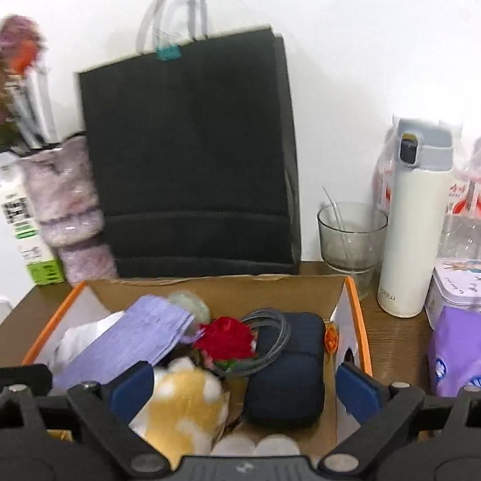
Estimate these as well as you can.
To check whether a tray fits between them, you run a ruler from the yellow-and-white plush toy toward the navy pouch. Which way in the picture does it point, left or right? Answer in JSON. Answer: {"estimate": "right"}
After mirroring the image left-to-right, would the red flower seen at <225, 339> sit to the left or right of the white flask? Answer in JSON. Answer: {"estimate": "right"}
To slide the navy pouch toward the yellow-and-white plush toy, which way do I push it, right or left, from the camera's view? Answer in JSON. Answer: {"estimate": "left"}
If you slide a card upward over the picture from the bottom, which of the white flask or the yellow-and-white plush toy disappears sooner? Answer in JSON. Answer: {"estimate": "the yellow-and-white plush toy"}
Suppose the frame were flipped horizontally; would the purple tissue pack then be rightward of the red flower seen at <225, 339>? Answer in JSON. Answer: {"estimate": "no"}
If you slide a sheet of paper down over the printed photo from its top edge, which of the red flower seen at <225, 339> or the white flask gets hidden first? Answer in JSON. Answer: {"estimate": "the white flask"}
